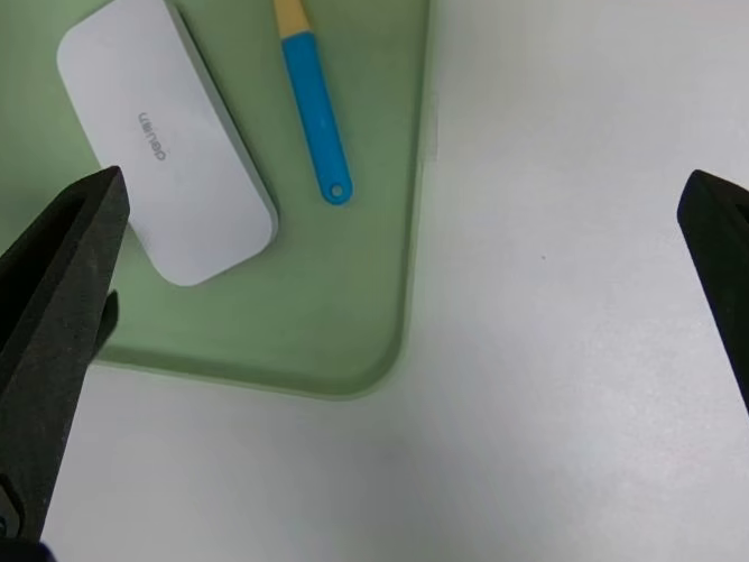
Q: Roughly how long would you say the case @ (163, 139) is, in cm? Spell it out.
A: Thirteen centimetres.
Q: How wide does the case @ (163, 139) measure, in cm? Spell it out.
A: Six centimetres.
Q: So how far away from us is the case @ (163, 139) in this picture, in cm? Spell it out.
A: Thirty-two centimetres.
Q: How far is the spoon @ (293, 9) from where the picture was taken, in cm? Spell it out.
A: Thirty-two centimetres.
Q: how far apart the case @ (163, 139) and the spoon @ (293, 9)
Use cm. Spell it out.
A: Eight centimetres.
